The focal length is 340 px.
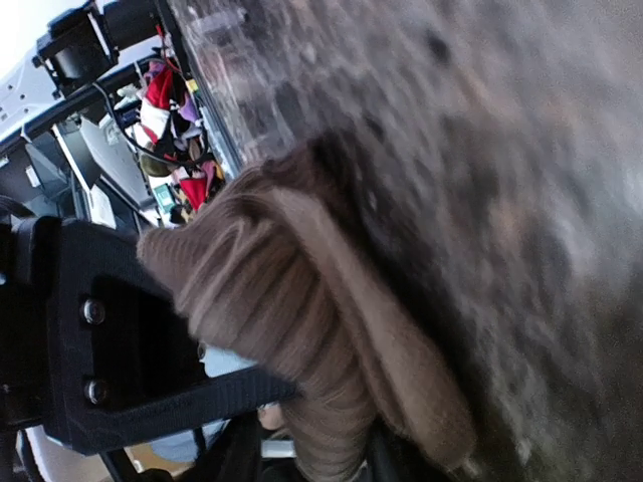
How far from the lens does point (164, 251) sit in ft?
0.224

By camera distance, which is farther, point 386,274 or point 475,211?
point 386,274

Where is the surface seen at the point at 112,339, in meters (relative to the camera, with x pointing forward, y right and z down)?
(0.077, -0.052, 0.026)

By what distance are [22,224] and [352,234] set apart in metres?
0.088

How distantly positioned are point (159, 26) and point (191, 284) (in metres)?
0.377

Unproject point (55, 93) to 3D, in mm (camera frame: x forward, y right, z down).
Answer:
(274, -274, -157)

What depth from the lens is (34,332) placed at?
0.228ft

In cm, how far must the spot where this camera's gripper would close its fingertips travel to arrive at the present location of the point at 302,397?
2.9

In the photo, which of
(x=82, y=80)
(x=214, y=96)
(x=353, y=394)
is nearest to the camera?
(x=353, y=394)

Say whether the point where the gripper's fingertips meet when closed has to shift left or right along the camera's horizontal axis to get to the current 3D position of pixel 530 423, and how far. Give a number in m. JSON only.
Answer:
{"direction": "right", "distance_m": 0.028}

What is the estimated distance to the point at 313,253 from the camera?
61mm

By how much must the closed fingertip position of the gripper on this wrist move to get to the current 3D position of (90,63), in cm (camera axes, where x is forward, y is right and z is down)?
(19.1, -23.9, -24.3)

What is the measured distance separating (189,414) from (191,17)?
0.598ft

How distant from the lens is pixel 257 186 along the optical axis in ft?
0.230

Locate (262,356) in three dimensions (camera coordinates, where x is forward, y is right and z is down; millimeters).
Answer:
(61, -9, 22)

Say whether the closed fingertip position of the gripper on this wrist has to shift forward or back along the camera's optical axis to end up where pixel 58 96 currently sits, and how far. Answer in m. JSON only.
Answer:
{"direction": "forward", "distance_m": 0.186}

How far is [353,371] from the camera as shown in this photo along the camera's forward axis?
61mm

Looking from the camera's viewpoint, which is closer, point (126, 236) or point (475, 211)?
point (475, 211)

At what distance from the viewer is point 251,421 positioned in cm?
7.8

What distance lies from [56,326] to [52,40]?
34.0 cm

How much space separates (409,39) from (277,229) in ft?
0.140

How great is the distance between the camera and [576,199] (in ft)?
0.062

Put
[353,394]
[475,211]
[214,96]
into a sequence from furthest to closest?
[214,96] → [353,394] → [475,211]

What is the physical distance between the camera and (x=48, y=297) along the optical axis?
0.234 feet

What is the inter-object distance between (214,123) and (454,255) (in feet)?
0.985

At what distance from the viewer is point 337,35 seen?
3.8 centimetres

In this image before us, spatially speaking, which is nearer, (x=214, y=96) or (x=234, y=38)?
(x=234, y=38)
